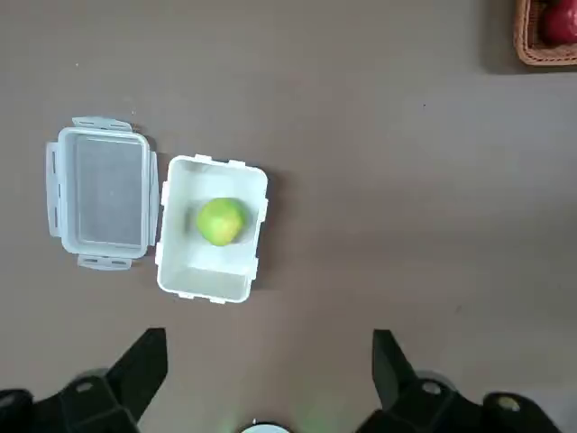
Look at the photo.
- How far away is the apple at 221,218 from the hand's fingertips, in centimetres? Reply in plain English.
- Measured at the fingertips, my distance to the apple at 221,218 is 43.7 centimetres.
